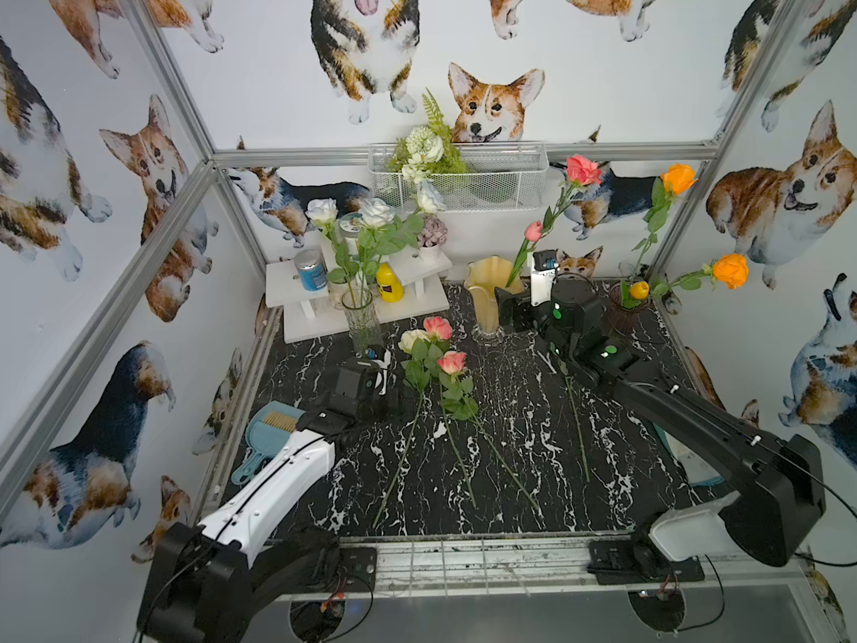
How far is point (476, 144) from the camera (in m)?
0.957
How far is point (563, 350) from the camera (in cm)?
62.1
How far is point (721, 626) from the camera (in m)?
0.706
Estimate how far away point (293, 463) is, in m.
0.522
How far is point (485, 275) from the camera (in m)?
0.996
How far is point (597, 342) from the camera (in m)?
0.614
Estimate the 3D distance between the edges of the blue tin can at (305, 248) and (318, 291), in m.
0.110
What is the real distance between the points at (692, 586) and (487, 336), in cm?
65.4
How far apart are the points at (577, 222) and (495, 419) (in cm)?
59.7
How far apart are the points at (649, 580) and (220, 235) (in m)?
1.175
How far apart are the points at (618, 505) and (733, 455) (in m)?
0.449
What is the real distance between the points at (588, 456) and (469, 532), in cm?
31.0
